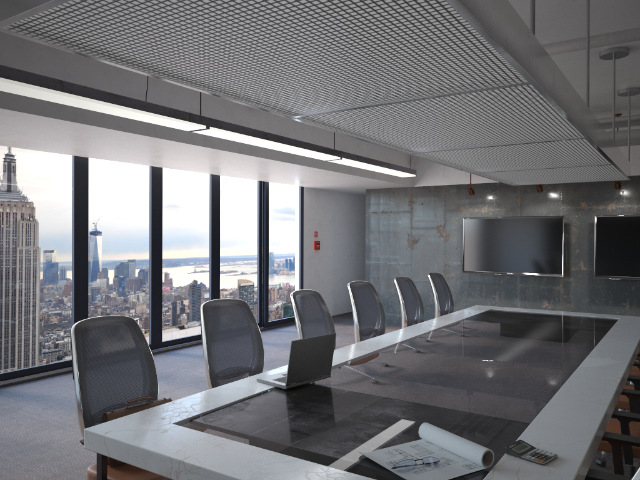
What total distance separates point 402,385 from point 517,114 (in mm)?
1694

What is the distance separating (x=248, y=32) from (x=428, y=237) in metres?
8.41

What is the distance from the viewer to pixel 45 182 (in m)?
6.36

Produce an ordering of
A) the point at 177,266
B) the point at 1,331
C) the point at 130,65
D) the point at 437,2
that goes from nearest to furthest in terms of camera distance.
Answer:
the point at 437,2 → the point at 130,65 → the point at 1,331 → the point at 177,266

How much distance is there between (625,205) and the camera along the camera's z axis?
8.29m

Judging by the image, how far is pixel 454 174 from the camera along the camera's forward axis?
974 centimetres

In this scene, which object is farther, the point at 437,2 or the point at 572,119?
the point at 572,119

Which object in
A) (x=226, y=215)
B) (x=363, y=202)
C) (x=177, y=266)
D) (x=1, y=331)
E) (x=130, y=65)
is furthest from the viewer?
(x=363, y=202)

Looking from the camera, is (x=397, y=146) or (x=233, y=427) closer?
(x=233, y=427)

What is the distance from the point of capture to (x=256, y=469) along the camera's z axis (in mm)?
2041

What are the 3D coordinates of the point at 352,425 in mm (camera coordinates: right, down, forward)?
(149, 846, 2522)

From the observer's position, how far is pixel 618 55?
517 centimetres

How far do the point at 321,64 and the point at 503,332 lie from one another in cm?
359

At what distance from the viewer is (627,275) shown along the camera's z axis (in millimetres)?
8163

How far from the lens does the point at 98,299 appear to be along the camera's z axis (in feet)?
22.8

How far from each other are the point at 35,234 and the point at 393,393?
493 centimetres

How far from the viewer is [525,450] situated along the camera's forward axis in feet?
7.20

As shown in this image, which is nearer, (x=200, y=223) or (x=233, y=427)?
(x=233, y=427)

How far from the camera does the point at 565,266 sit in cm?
875

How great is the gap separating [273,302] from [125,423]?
726 centimetres

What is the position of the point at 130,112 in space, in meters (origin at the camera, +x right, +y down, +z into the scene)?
(-1.29, -0.87, 3.76)

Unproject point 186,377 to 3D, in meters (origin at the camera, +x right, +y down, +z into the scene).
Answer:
(-1.52, 1.57, 6.32)

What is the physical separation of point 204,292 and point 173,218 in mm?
1271
